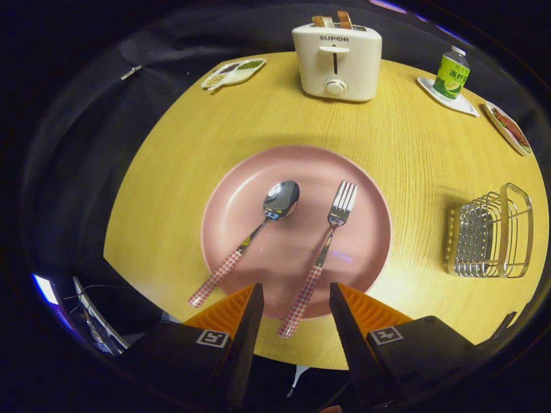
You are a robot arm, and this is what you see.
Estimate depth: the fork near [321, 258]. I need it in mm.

176 mm

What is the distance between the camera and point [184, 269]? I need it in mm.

228 mm

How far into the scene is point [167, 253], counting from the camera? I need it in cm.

24.5 cm

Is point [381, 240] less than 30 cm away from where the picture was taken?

Yes

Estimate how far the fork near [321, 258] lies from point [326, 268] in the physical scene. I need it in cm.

1.5 cm

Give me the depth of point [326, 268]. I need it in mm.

178 mm

